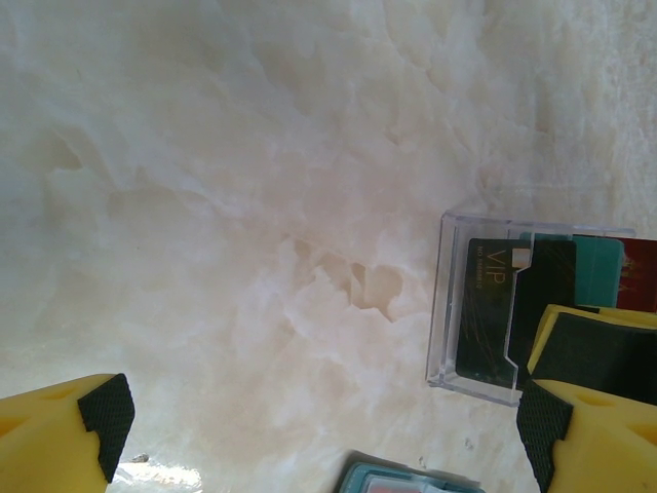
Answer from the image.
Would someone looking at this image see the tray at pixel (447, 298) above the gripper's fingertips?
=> yes
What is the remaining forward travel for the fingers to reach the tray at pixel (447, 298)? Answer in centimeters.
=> approx. 14.3 centimeters
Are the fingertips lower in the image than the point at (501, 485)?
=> no
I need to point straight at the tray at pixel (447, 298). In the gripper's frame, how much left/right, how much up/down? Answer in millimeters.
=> 76 millimeters to the right; 65 millimeters down
